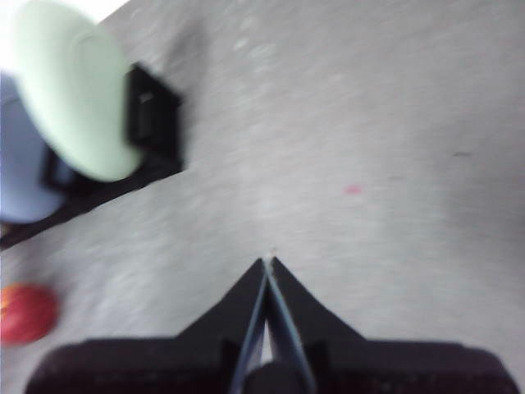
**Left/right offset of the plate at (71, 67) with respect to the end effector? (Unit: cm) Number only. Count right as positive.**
-19.0

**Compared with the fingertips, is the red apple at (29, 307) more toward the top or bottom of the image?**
Bottom

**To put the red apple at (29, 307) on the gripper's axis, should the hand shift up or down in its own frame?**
down

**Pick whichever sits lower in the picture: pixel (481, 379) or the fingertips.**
Pixel (481, 379)

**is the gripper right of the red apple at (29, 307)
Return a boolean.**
True

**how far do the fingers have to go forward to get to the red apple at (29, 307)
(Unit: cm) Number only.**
24.6

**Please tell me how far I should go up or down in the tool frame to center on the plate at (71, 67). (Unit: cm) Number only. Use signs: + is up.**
5.8

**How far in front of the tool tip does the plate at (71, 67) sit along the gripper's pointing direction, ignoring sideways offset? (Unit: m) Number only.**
0.266

